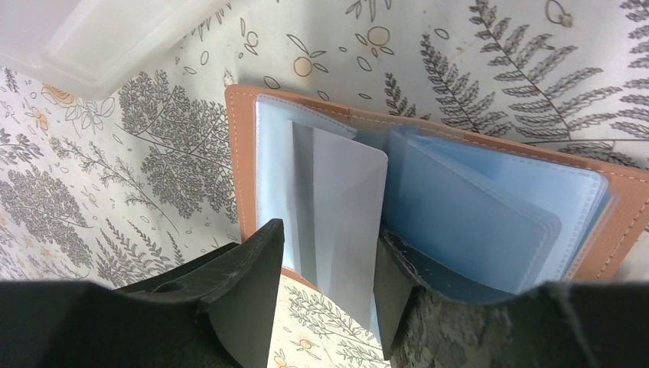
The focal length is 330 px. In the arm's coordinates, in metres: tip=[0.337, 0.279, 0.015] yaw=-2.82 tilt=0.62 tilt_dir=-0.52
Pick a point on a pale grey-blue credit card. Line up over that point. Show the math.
Pale grey-blue credit card: pixel (348, 222)
Going straight down, the gripper lands at: (325, 228)
Error right in the picture ~ 0.013 m
Error up in the picture ~ 0.009 m
Picture right, in the arm's axes = (cos(yaw), sin(yaw)) = (cos(-2.82), sin(-2.82)) = (-0.949, -0.316)
Picture up, in the arm's axes = (-sin(yaw), cos(yaw)) = (0.316, -0.949)
Move = error right * picture right + error up * picture up = 0.013 * (-0.949, -0.316) + 0.009 * (0.316, -0.949) = (-0.009, -0.013) m
Goal = tip + move = (0.337, 0.279) + (-0.009, -0.013) = (0.328, 0.266) m
Distance to move = sqrt((-0.009)**2 + (-0.013)**2) = 0.016 m
Lined up already (within 0.02 m)? 0.016 < 0.02, so yes
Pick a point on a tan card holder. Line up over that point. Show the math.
Tan card holder: pixel (237, 153)
Going straight down, the gripper lands at: (325, 228)
Error right in the picture ~ -0.050 m
Error up in the picture ~ 0.027 m
Picture right, in the arm's axes = (cos(yaw), sin(yaw)) = (cos(-2.82), sin(-2.82)) = (-0.949, -0.316)
Picture up, in the arm's axes = (-sin(yaw), cos(yaw)) = (0.316, -0.949)
Move = error right * picture right + error up * picture up = -0.050 * (-0.949, -0.316) + 0.027 * (0.316, -0.949) = (0.056, -0.010) m
Goal = tip + move = (0.337, 0.279) + (0.056, -0.010) = (0.393, 0.269) m
Distance to move = sqrt(0.056**2 + (-0.010)**2) = 0.057 m
Lined up already (within 0.02 m)? 0.057 >= 0.02, so no
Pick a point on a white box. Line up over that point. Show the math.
White box: pixel (99, 38)
Going straight down, the gripper lands at: (325, 228)
Error right in the picture ~ -0.082 m
Error up in the picture ~ 0.079 m
Picture right, in the arm's axes = (cos(yaw), sin(yaw)) = (cos(-2.82), sin(-2.82)) = (-0.949, -0.316)
Picture up, in the arm's axes = (-sin(yaw), cos(yaw)) = (0.316, -0.949)
Move = error right * picture right + error up * picture up = -0.082 * (-0.949, -0.316) + 0.079 * (0.316, -0.949) = (0.103, -0.049) m
Goal = tip + move = (0.337, 0.279) + (0.103, -0.049) = (0.440, 0.230) m
Distance to move = sqrt(0.103**2 + (-0.049)**2) = 0.114 m
Lined up already (within 0.02 m)? 0.114 >= 0.02, so no
